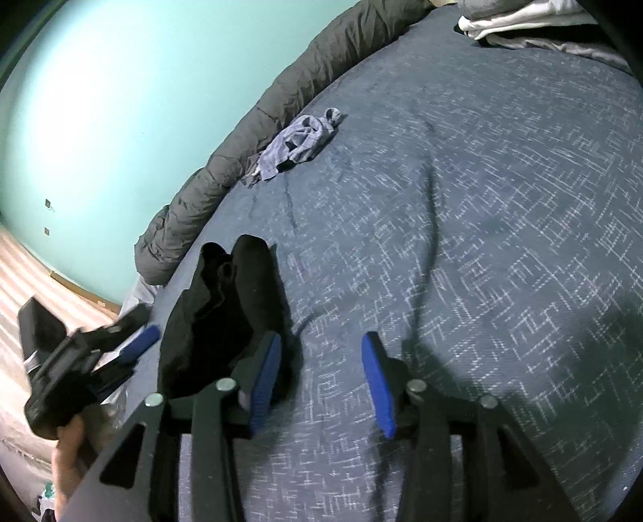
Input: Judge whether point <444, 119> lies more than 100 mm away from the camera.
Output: Yes
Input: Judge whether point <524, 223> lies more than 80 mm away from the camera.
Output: Yes
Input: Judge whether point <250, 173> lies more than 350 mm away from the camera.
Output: Yes
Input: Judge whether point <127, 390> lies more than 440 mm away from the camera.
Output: Yes
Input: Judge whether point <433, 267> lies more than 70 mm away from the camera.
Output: Yes
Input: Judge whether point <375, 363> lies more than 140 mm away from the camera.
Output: No
